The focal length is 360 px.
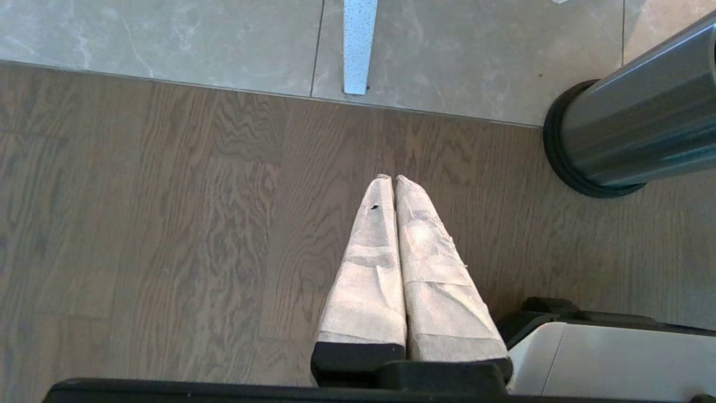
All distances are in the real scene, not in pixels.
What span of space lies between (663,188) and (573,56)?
1.041 ft

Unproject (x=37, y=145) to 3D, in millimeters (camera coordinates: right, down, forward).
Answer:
(-588, -115, 664)

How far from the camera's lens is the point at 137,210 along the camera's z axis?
658 mm

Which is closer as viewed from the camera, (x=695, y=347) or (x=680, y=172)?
(x=695, y=347)

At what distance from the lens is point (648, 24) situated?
2.456ft

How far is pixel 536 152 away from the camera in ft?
2.322

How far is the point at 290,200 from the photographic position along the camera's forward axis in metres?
0.674

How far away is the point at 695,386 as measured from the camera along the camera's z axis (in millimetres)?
418

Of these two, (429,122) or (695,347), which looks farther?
(429,122)

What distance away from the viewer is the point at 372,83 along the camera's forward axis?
0.708 meters

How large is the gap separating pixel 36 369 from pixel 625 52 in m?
1.261

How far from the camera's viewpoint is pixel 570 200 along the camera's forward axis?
700 millimetres

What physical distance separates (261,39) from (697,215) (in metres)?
0.919

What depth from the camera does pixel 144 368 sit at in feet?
2.072

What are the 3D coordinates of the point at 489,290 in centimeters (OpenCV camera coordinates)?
(24.3, 15.3, 67.5)

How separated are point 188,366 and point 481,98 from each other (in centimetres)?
73.5
